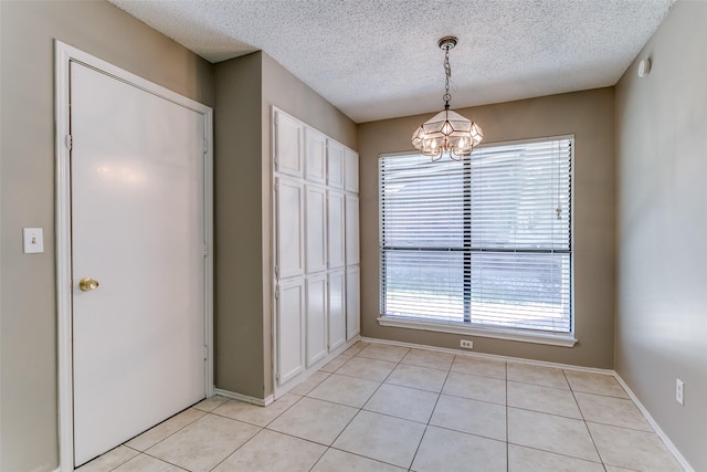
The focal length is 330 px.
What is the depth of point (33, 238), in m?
1.641
